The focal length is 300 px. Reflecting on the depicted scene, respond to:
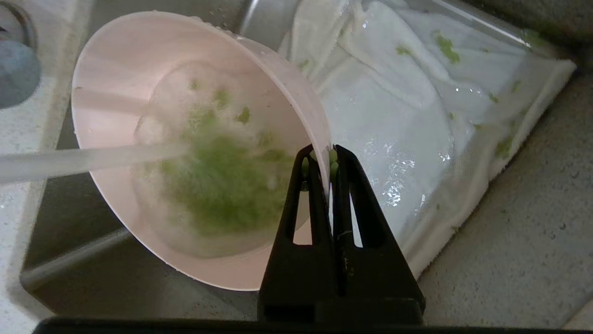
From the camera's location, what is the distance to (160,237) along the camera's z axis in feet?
0.599

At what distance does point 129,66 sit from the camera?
0.154 meters

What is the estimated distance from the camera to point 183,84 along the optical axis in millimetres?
168

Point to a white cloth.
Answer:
(416,115)

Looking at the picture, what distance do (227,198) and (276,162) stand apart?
0.122 ft

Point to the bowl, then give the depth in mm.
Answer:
[138,69], 159 mm

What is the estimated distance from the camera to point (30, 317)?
1.028 ft

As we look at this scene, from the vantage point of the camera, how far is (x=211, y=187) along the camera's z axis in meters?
0.176

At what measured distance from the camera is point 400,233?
38.9 centimetres

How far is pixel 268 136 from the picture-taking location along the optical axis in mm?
161

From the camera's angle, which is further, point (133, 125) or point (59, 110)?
point (59, 110)

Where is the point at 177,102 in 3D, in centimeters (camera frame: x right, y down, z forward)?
(-6.9, -3.7, 17.2)

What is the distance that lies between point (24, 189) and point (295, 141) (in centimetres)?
30.7

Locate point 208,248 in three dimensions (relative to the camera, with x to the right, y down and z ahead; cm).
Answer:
(-5.3, 4.9, 17.8)

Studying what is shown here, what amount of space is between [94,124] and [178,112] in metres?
0.045

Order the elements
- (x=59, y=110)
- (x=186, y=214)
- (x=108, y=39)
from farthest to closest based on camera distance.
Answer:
(x=59, y=110), (x=186, y=214), (x=108, y=39)

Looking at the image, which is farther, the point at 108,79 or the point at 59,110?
the point at 59,110

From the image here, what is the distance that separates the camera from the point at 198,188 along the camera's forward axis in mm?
179

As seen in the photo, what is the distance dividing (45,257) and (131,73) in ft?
0.986
